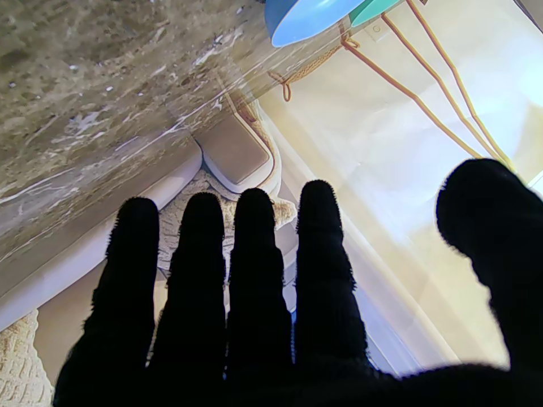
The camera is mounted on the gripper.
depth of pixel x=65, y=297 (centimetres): 47.9
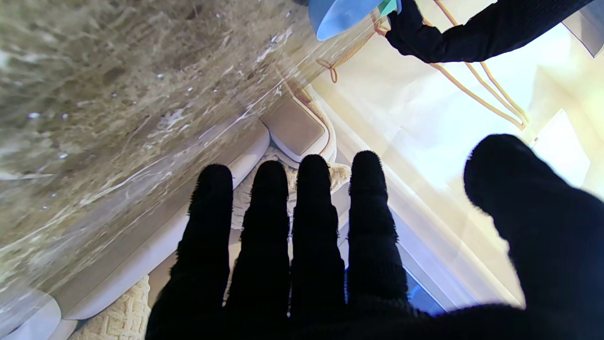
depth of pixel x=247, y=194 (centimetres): 52.5
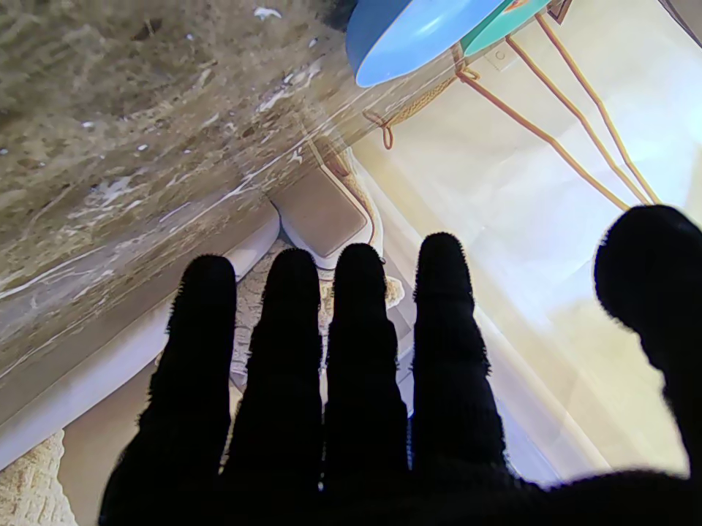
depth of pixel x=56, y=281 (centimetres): 25.4
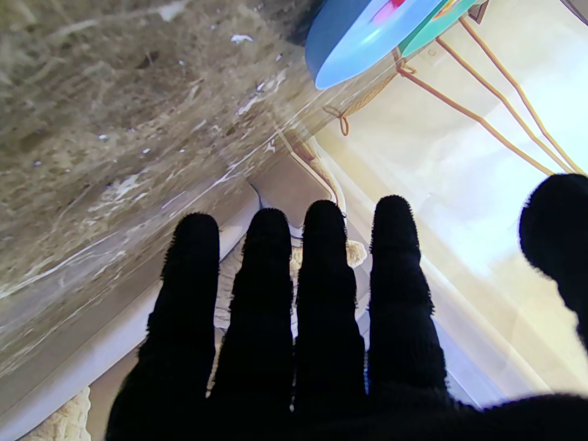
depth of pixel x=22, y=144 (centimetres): 11.6
